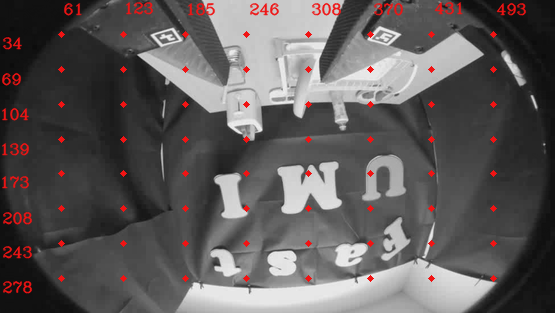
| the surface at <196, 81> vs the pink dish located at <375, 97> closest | The surface at <196, 81>. |
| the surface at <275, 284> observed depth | 1.00 meters. |
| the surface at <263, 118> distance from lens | 1.02 meters. |
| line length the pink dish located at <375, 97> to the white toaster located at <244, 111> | 0.66 meters. |
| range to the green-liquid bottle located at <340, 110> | 0.76 meters. |
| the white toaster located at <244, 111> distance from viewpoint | 0.69 meters. |
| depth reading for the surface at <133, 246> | 0.58 meters. |
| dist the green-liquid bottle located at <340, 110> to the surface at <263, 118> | 0.44 meters. |
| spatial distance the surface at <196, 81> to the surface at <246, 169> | 0.62 meters. |
